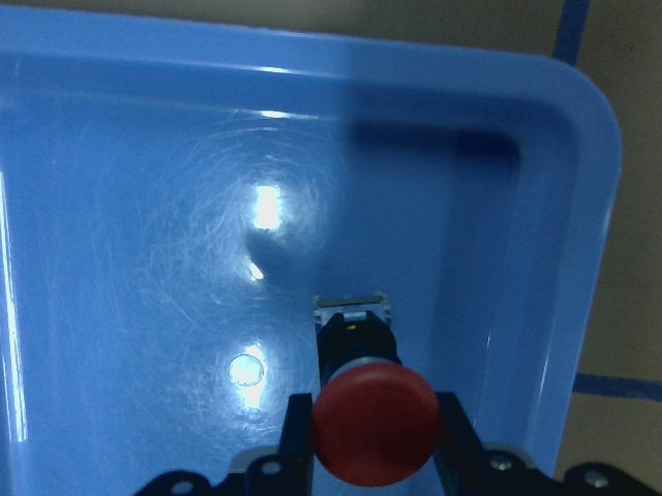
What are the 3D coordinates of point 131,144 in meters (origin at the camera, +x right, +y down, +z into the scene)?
(-0.080, -0.042, 0.190)

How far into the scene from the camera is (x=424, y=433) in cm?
13.5

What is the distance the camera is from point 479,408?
21.8cm

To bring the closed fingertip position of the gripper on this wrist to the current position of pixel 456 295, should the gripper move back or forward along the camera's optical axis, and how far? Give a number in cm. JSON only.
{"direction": "forward", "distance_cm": 4.6}

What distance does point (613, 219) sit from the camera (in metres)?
0.200

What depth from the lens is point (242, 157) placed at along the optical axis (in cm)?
19.2

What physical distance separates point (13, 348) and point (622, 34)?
0.925ft

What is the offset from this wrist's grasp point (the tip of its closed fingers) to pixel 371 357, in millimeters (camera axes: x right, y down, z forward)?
(-1, -24, -12)

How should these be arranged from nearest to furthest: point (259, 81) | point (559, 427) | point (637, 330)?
point (259, 81)
point (559, 427)
point (637, 330)

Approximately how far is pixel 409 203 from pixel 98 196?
127 millimetres

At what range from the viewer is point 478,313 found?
0.682 ft

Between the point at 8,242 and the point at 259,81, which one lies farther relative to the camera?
the point at 8,242

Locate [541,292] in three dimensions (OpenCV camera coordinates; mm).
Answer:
(81, 17, 187)

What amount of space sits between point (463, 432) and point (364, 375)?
0.030m

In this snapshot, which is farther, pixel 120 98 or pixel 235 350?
pixel 235 350

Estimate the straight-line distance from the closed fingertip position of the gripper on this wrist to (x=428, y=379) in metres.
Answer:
0.063

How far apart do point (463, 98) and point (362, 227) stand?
64 millimetres

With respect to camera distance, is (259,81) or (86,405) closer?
(259,81)

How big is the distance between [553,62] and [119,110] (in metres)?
0.160

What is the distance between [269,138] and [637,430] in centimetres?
21.6

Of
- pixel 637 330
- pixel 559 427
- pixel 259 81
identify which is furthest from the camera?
pixel 637 330

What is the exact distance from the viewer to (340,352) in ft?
0.513

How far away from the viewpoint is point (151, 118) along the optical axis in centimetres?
18.8

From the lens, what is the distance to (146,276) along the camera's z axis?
0.667 feet

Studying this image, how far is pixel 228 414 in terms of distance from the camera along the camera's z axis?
0.219 metres

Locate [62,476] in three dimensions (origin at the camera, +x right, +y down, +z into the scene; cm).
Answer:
(-12.7, 10.7, 22.4)

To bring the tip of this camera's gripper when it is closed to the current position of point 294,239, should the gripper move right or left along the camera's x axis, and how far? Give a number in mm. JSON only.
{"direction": "left", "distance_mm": 29}
